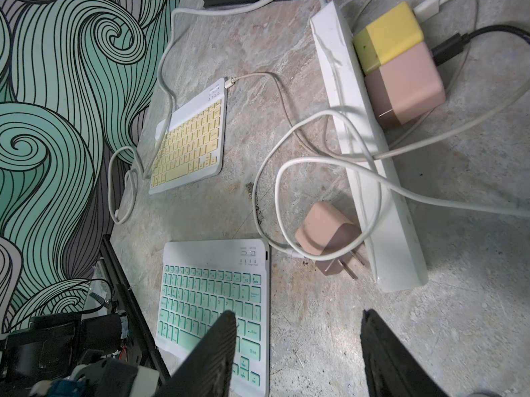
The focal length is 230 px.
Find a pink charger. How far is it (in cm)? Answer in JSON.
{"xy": [405, 85], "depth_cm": 15.9}
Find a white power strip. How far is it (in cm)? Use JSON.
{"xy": [396, 257], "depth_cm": 13.1}
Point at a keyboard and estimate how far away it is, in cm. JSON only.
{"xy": [215, 273], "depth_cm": 29.5}
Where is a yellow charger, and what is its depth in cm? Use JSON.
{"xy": [393, 32], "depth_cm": 17.2}
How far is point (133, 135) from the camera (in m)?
0.612
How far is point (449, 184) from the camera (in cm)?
15.6
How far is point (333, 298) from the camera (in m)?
0.194
